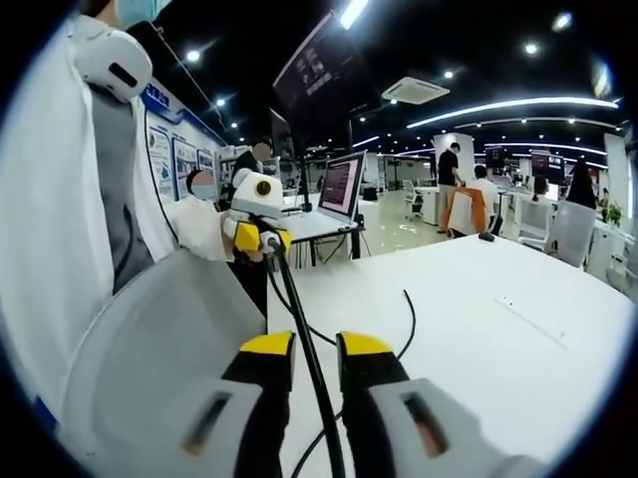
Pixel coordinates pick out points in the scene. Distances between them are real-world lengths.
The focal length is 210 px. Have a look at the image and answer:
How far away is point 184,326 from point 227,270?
0.193m

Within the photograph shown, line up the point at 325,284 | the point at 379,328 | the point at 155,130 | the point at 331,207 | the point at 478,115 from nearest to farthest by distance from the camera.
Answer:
1. the point at 379,328
2. the point at 325,284
3. the point at 331,207
4. the point at 155,130
5. the point at 478,115

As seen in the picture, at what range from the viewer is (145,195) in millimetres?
253

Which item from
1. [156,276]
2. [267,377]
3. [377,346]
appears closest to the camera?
[267,377]

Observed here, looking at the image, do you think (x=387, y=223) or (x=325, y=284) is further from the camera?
(x=387, y=223)

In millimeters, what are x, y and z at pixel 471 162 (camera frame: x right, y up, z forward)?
(4073, 2085, 4309)

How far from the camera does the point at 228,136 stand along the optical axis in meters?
4.054

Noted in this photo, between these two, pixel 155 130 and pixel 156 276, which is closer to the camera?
pixel 156 276

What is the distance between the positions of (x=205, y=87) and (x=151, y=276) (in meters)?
3.327

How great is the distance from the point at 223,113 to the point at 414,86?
130.83 inches

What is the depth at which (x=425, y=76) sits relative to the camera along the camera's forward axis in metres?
1.948

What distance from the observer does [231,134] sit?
159.98 inches

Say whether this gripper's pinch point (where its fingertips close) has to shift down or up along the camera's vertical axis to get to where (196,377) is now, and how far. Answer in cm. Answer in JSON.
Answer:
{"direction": "down", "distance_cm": 13.0}

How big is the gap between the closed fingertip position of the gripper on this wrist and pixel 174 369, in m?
0.222

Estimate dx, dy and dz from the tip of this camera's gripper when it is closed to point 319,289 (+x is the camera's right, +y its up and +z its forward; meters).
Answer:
(-0.005, -0.082, 0.477)

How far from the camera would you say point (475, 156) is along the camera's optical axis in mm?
4360

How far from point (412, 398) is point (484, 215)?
2606mm

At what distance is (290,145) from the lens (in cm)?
159.4

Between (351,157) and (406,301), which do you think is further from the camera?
(351,157)

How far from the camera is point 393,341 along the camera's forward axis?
36.6cm

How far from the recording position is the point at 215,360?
0.262 meters

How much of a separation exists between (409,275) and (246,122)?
15.042 ft

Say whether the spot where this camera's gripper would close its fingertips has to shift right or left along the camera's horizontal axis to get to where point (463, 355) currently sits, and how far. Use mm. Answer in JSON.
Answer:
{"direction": "right", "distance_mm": 265}

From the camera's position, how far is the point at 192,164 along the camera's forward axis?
260.3 cm

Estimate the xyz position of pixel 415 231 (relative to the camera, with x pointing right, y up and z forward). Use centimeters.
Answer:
(165.7, 14.9, 339.3)

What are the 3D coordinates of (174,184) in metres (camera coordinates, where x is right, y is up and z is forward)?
(-1.761, 0.675, 2.057)

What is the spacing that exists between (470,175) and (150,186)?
614.4 cm
